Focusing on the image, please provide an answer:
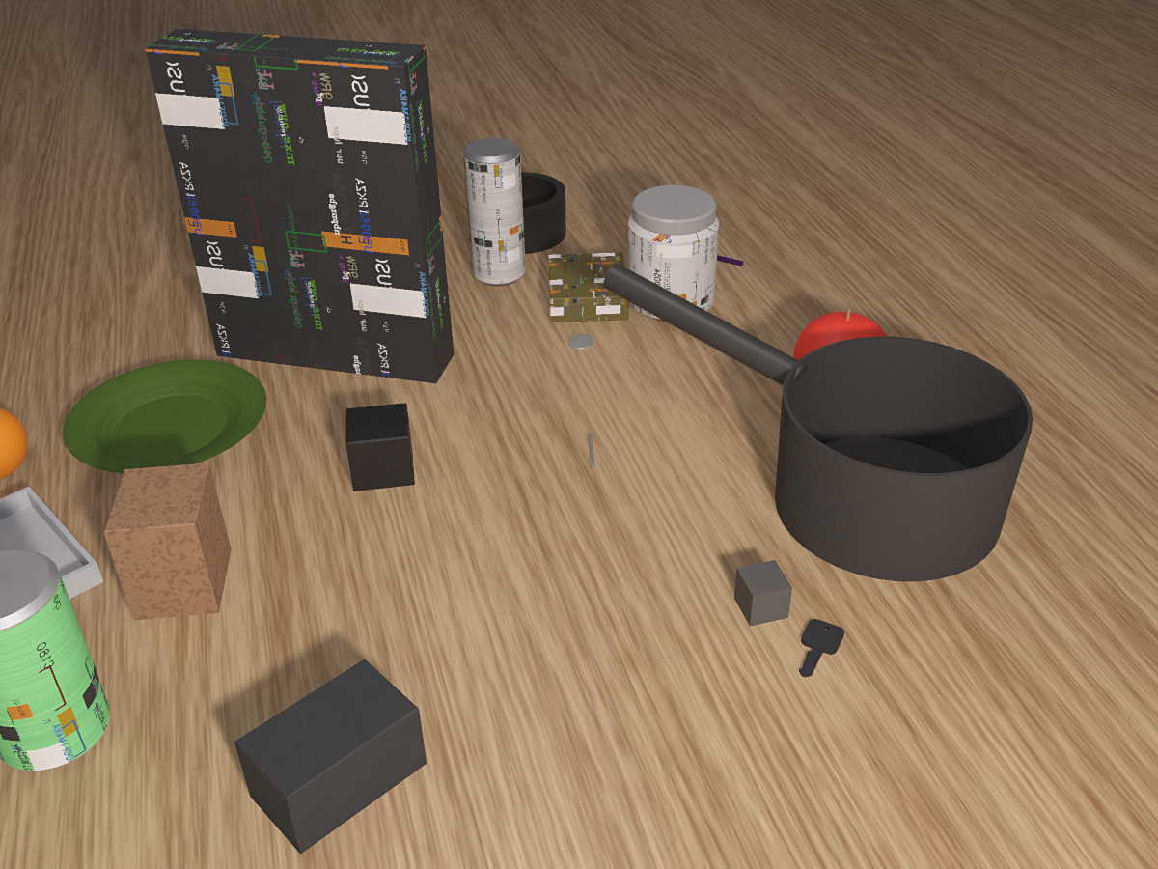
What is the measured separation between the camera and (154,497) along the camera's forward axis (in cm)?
77.3

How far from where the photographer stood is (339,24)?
1.82 m

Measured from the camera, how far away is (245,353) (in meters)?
1.05

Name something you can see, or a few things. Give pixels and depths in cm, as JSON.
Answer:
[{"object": "coin", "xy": [581, 341], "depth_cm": 106.8}]

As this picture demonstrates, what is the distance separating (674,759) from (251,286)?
0.56 m

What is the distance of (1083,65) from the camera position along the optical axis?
163.1cm

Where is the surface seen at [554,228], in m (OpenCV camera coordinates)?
(-0.025, -0.211, 1.209)

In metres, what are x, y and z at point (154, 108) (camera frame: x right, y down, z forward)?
(-0.558, -0.428, 1.551)

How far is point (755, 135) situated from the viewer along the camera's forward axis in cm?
144.9

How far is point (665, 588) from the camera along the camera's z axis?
81.2 cm

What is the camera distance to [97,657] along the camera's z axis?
769 millimetres

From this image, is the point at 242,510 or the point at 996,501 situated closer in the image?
the point at 996,501

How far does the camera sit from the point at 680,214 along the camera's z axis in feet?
3.42

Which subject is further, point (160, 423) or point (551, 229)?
point (551, 229)

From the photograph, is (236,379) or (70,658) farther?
(236,379)

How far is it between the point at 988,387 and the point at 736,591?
24.8 cm

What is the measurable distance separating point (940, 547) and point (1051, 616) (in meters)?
0.08

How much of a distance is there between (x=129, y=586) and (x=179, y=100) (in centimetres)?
38.5
